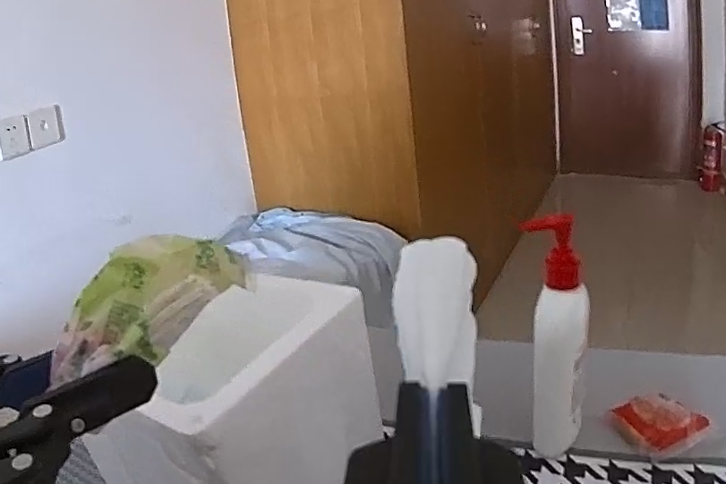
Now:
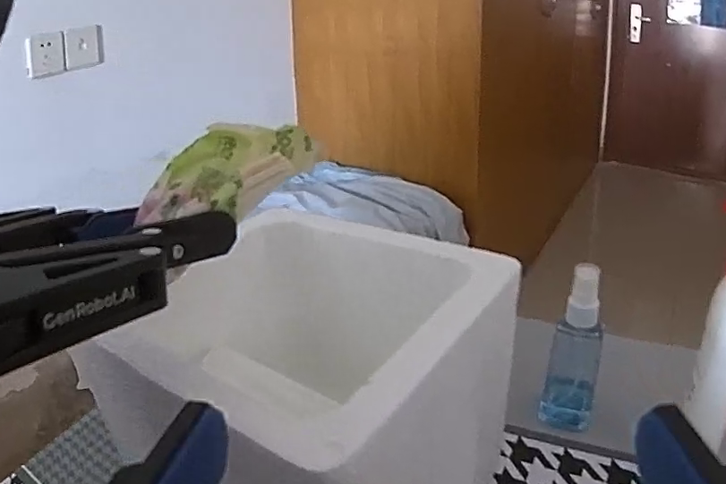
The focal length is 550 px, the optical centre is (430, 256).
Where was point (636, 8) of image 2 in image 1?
[577, 21]
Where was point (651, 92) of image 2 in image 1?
[600, 101]
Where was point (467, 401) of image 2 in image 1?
[320, 395]
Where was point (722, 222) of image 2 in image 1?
[680, 219]
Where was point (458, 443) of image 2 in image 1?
[319, 428]
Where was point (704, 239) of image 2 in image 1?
[663, 238]
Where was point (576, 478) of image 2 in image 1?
hidden
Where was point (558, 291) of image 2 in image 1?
[523, 301]
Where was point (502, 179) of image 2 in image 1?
[447, 206]
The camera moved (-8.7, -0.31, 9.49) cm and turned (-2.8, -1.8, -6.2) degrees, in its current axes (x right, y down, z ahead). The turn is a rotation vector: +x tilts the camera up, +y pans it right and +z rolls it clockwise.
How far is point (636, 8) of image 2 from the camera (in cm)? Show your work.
In image 1: (577, 21)
Lens distortion: too large to triangulate
Depth ≈ 318.5 cm
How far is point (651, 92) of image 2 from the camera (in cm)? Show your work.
In image 1: (600, 101)
Lens distortion: too large to triangulate
Depth ≈ 337.2 cm
